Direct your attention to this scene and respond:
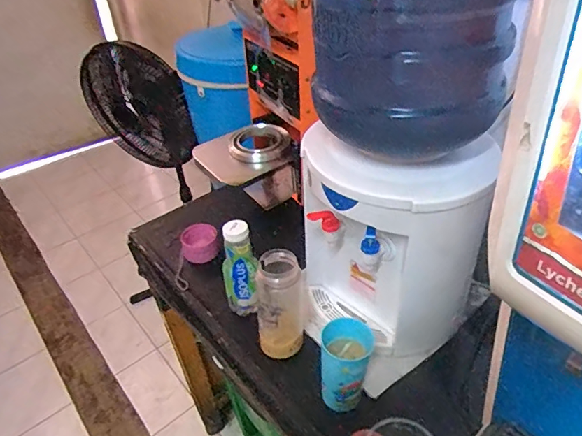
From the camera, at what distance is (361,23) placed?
47.8cm

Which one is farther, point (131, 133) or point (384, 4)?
point (131, 133)

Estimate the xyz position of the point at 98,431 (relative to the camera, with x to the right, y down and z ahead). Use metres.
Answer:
(-0.626, 0.702, 1.622)

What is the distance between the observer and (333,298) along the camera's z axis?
2.750 feet

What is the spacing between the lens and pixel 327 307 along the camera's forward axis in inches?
32.40

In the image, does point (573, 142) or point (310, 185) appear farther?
point (310, 185)

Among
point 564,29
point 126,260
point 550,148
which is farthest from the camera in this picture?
point 126,260

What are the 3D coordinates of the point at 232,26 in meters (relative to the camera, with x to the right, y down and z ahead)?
(-0.156, -0.521, 1.208)

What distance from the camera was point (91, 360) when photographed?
1.895 m

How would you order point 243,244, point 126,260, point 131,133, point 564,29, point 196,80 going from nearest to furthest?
point 564,29 → point 243,244 → point 196,80 → point 131,133 → point 126,260

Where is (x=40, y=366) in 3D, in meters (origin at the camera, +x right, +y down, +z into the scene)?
(-0.953, 0.566, 1.894)

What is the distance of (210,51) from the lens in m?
1.266

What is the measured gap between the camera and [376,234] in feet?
2.135

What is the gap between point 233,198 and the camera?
113.6cm

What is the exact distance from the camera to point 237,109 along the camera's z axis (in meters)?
1.337

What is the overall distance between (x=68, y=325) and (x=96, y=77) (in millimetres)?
1077

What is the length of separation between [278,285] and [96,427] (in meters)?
1.301

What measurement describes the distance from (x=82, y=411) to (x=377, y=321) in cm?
138.3

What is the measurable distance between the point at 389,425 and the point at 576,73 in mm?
461

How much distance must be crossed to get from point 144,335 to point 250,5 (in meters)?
1.539

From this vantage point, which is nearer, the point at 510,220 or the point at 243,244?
the point at 510,220

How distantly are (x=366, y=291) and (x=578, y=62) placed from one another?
1.970 feet

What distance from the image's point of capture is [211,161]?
38.87 inches
